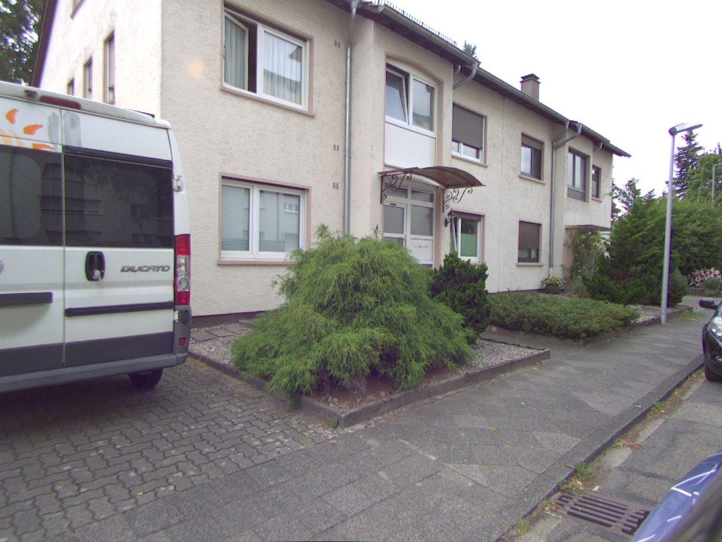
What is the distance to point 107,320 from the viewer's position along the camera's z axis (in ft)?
11.3

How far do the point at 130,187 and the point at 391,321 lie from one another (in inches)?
103

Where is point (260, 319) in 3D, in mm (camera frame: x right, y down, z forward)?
(-1196, 544, 5226)

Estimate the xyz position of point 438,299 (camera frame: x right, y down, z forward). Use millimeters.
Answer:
(1068, 375, 6355)

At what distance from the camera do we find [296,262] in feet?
17.2

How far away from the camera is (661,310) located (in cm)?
1192

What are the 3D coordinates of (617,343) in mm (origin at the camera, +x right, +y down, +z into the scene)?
(4502, 1217, 8288)

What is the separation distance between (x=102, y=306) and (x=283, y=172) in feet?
16.8

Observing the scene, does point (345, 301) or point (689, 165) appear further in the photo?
point (689, 165)

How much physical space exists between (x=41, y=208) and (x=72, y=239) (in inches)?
11.3

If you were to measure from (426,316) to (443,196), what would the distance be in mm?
6027

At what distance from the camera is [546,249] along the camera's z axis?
16296mm

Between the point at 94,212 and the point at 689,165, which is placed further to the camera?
the point at 689,165

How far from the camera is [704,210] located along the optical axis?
73.3 feet

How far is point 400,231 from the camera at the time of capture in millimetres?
9671

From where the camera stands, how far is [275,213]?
8233mm

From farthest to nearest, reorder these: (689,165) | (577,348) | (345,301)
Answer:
(689,165), (577,348), (345,301)

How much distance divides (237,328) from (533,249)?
474 inches

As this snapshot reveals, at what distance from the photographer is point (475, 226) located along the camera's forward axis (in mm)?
14302

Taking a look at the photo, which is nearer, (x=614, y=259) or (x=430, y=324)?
(x=430, y=324)

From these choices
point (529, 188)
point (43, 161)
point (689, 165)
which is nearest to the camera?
point (43, 161)

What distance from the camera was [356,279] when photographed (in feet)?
15.0

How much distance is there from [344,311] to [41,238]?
8.72ft
